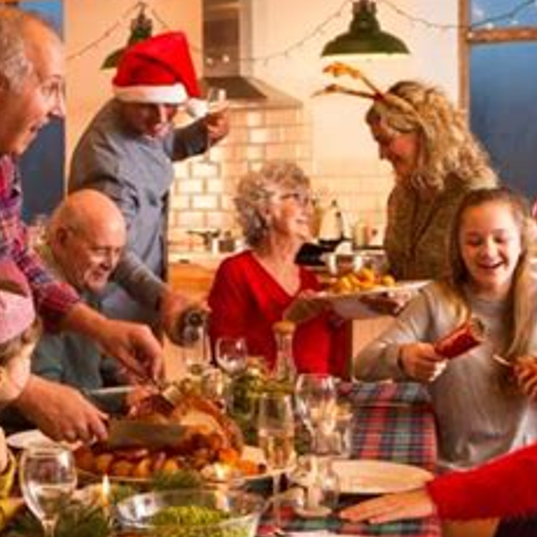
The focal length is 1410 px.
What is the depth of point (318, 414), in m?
2.549
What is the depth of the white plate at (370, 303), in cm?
399.4
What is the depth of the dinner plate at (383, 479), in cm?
250.4
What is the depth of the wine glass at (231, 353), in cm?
321.1
